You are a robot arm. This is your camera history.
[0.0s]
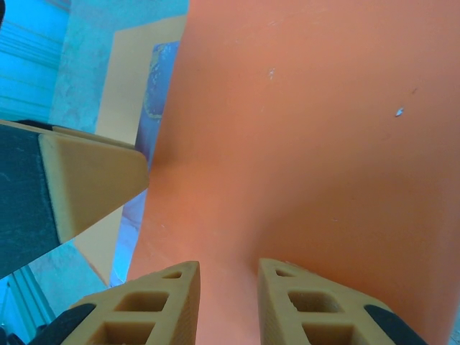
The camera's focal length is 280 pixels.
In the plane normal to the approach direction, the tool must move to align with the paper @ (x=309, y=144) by 0.9in to the right and 1.7in up.
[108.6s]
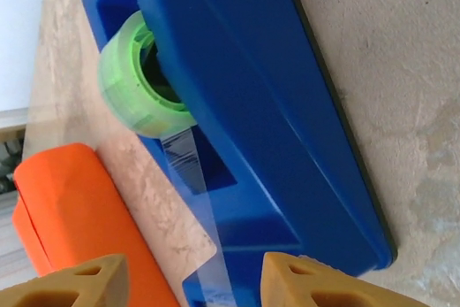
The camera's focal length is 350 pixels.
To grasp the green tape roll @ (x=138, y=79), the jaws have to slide left.
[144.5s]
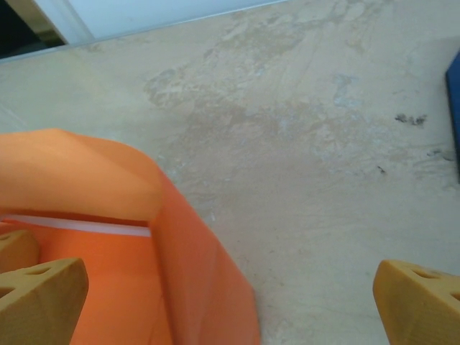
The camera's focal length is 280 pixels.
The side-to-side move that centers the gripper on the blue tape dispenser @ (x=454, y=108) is 9.3in to the right.
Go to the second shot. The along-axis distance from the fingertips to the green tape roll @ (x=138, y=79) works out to 1.6in.
